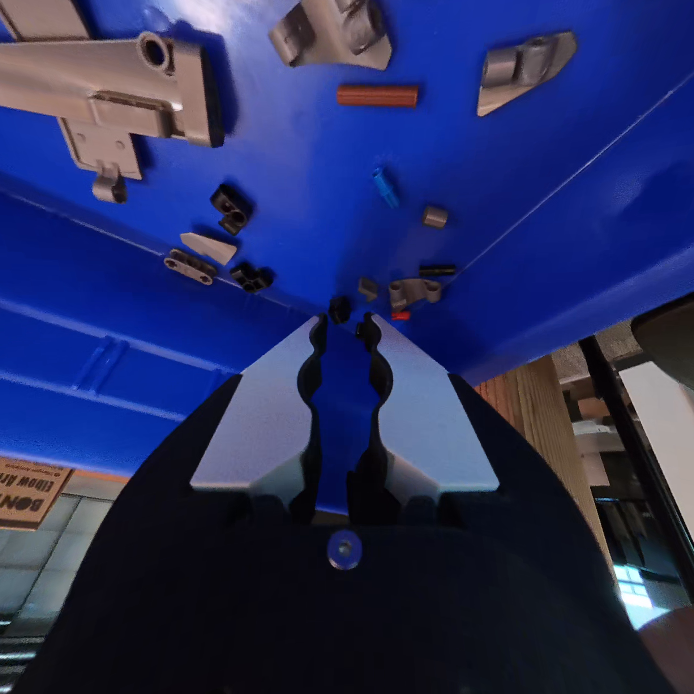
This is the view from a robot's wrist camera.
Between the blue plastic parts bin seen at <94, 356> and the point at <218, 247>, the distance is 6.9 cm.
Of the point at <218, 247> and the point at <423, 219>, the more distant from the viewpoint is the point at <218, 247>.
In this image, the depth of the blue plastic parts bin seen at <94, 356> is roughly 12.2 cm.
